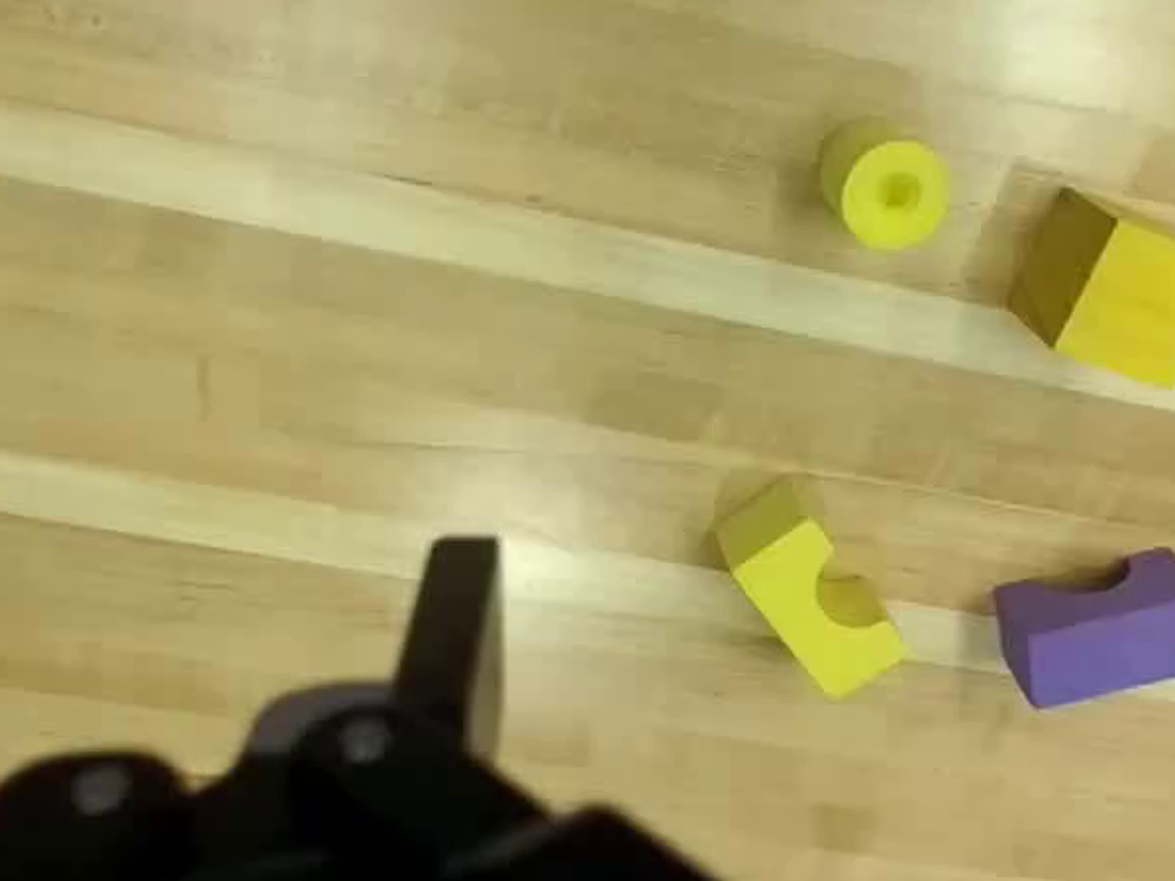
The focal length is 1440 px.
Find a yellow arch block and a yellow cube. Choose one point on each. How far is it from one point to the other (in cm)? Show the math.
Yellow arch block: at (822, 607), depth ≈ 55.3 cm
Yellow cube: at (1119, 293), depth ≈ 49.7 cm
Offset in the image plane ≈ 14.9 cm
Depth offset = 55.3 - 49.7 = 5.6 cm
Distance = sqrt(offset in the image plane^2 + depth offset^2) = sqrt(14.9^2 + 5.6^2) = 15.9 cm
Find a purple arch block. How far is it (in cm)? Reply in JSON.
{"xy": [1093, 640], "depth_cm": 57.1}
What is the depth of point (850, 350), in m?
0.551
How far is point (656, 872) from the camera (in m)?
0.091
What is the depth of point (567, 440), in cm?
55.4
